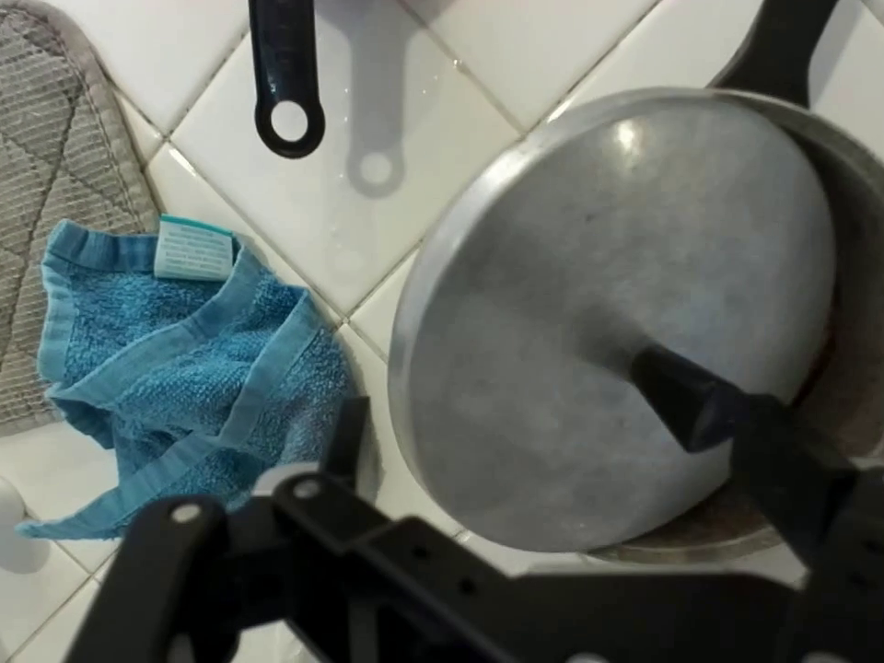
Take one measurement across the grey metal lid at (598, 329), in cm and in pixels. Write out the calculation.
Actual span ~ 14.9 cm
Edges: (450, 514), (767, 120)
Span in the image = sqrt((767 - 450)**2 + (514 - 120)**2) = 506 px
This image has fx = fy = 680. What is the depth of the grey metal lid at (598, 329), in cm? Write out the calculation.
Depth = focal length * actual span / span in the image = 680 * 14.9 / 506 = 20.0 cm
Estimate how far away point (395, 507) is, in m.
0.327
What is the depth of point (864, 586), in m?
0.084
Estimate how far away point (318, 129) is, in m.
0.228
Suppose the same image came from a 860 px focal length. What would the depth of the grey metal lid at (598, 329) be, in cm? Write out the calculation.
Depth = focal length * actual span / span in the image = 860 * 14.9 / 506 = 25.3 cm
